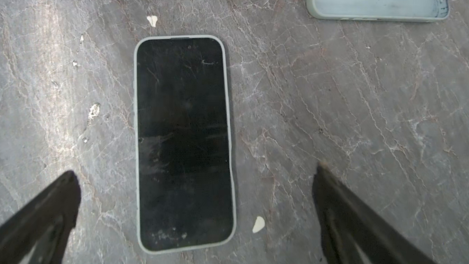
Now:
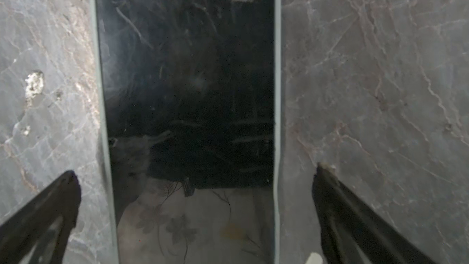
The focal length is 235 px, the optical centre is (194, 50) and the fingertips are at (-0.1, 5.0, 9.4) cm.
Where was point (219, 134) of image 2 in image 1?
[199, 133]
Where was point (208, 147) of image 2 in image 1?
[193, 141]
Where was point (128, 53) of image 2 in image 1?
[152, 90]
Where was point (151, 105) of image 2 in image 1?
[163, 117]
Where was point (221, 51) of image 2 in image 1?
[199, 88]
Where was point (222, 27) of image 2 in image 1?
[199, 76]
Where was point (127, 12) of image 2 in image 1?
[152, 69]
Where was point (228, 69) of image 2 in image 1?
[202, 97]
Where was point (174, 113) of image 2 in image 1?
[175, 122]
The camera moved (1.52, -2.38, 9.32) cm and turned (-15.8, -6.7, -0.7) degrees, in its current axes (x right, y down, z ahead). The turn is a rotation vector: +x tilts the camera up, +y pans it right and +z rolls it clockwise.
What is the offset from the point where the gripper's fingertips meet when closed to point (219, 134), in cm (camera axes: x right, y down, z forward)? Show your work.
Match in image 1: (199, 133)
Lens distortion: small
Corrected for the turn = (199, 133) rotated by (15.8, 6.7, 0.7) degrees = (225, 66)
Parallax in y = 66 − 134 = -68 px
Pixels from centre = 66 − 50 = 16 px
Depth = (focal length × move down − pixels from centre × move ahead) / parallax = (235 × (-2.38) − 16 × 9.32) / (-68) = (-559.3 − 149.12) / (-68) = -708.42 / (-68) = 10.4 cm
Right of the camera ≈ 1.1 cm
Down from the camera ≈ 3.5 cm
From the fingertips = (right, down, depth) − fingertips = (1.1, 3.5, 10.4) − (-0.1, 5.0, 9.4) = (1.2, -1.5, 1.0) cm
Would the fingertips close on that exact spot? no
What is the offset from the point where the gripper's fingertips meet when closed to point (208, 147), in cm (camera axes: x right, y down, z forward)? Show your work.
Match in image 1: (193, 141)
Lens distortion: small
Corrected for the turn = (193, 141) rotated by (15.8, 6.7, 0.7) degrees = (219, 72)
Parallax in y = 72 − 147 = -75 px
Pixels from centre = 72 − 50 = 22 px
Depth = (focal length × move down − pixels from centre × move ahead) / parallax = (235 × (-2.38) − 22 × 9.32) / (-75) = (-559.3 − 205.04) / (-75) = -764.34 / (-75) = 10.2 cm
Right of the camera ≈ 0.6 cm
Down from the camera ≈ 3.9 cm
From the fingertips = (right, down, depth) − fingertips = (0.6, 3.9, 10.2) − (-0.1, 5.0, 9.4) = (0.7, -1.1, 0.8) cm
Would the fingertips close on that exact spot? maybe
